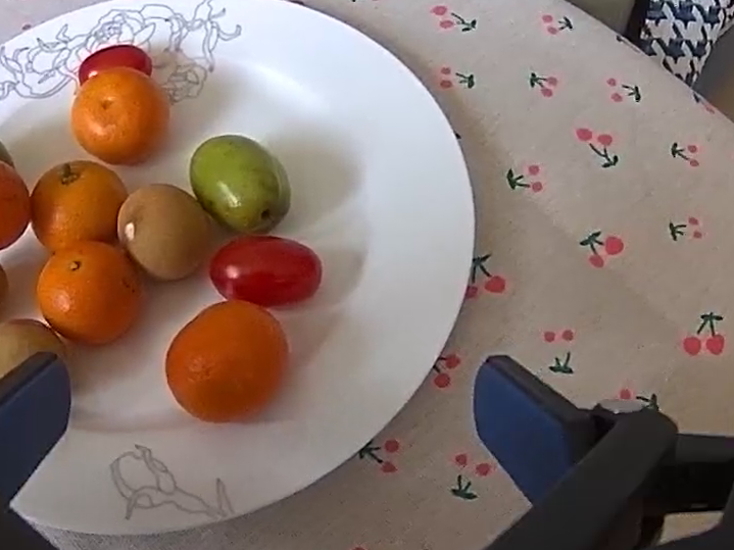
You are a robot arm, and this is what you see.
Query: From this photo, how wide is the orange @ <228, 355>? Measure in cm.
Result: 3.3 centimetres.
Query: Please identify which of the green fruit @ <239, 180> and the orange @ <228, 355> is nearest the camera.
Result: The orange.
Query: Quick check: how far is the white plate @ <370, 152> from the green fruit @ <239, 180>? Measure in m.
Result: 0.051 metres.
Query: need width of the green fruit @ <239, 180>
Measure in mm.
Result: 34 millimetres.
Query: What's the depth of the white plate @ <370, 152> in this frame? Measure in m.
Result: 0.250 metres.
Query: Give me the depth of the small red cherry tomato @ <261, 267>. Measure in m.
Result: 0.212 metres.
